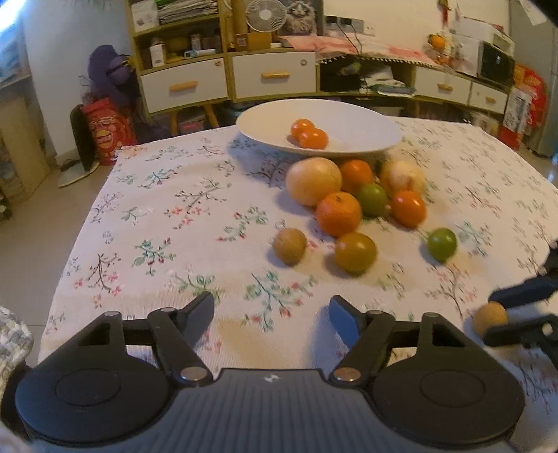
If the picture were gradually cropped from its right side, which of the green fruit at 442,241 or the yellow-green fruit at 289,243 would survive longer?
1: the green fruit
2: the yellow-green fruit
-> 2
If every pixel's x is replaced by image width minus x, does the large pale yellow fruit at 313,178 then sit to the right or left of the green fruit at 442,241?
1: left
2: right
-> 2
